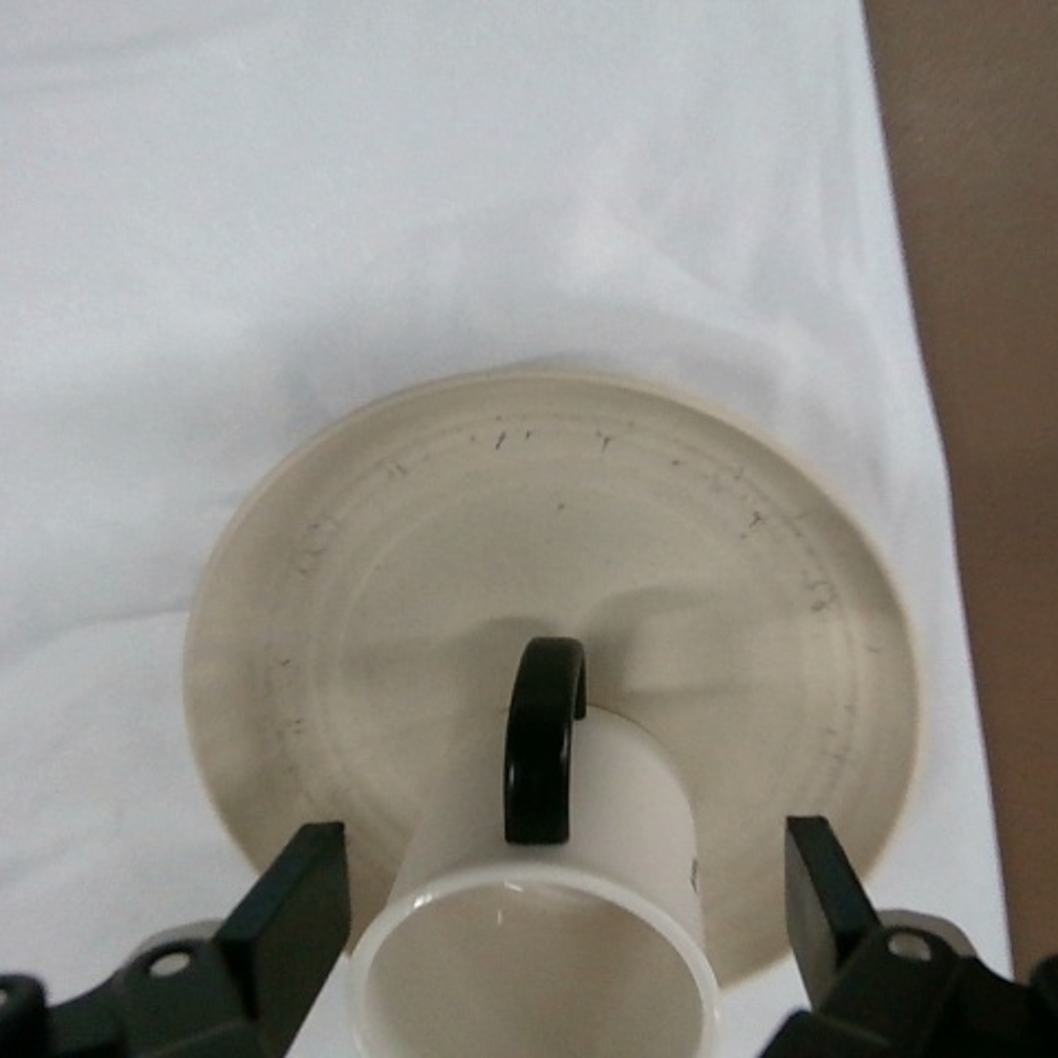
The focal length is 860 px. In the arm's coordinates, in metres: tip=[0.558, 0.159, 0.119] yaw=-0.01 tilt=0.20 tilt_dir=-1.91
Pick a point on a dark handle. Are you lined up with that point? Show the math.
Dark handle: pixel (552, 682)
Where the gripper would land: (607, 611)
Offset right in the picture ~ -0.011 m
Offset up in the picture ~ 0.001 m
Picture right, in the arm's axes = (cos(yaw), sin(yaw)) = (cos(-0.01), sin(-0.01)) = (1.000, -0.010)
Picture up, in the arm's axes = (-sin(yaw), cos(yaw)) = (0.010, 1.000)
Move = offset right * picture right + offset up * picture up = -0.011 * (1.000, -0.010) + 0.001 * (0.010, 1.000) = (-0.011, 0.001) m
New position = tip + move = (0.558, 0.159) + (-0.011, 0.001) = (0.547, 0.160) m
Length of the move = sqrt((-0.011)**2 + 0.001**2) = 0.011 m
Lined up (within 0.02 m)? 0.011 < 0.02, so yes
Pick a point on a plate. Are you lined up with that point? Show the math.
Plate: pixel (472, 516)
Where the gripper would land: (607, 611)
Offset right in the picture ~ -0.041 m
Offset up in the picture ~ 0.032 m
Picture right, in the arm's axes = (cos(yaw), sin(yaw)) = (cos(-0.01), sin(-0.01)) = (1.000, -0.010)
Picture up, in the arm's axes = (-sin(yaw), cos(yaw)) = (0.010, 1.000)
Move = offset right * picture right + offset up * picture up = -0.041 * (1.000, -0.010) + 0.032 * (0.010, 1.000) = (-0.041, 0.032) m
New position = tip + move = (0.558, 0.159) + (-0.041, 0.032) = (0.517, 0.191) m
Length of the move = sqrt((-0.041)**2 + 0.032**2) = 0.052 m
Lined up (within 0.02 m)? 0.052 >= 0.02, so no
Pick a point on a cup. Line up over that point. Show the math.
Cup: pixel (536, 931)
Where the gripper would land: (607, 611)
Offset right in the picture ~ -0.025 m
Offset up in the picture ~ -0.114 m
Picture right, in the arm's axes = (cos(yaw), sin(yaw)) = (cos(-0.01), sin(-0.01)) = (1.000, -0.010)
Picture up, in the arm's axes = (-sin(yaw), cos(yaw)) = (0.010, 1.000)
Move = offset right * picture right + offset up * picture up = -0.025 * (1.000, -0.010) + (-0.114) * (0.010, 1.000) = (-0.026, -0.114) m
New position = tip + move = (0.558, 0.159) + (-0.026, -0.114) = (0.532, 0.045) m
Length of the move = sqrt((-0.026)**2 + (-0.114)**2) = 0.117 m
Already lined up (within 0.02 m)? 0.117 >= 0.02, so no
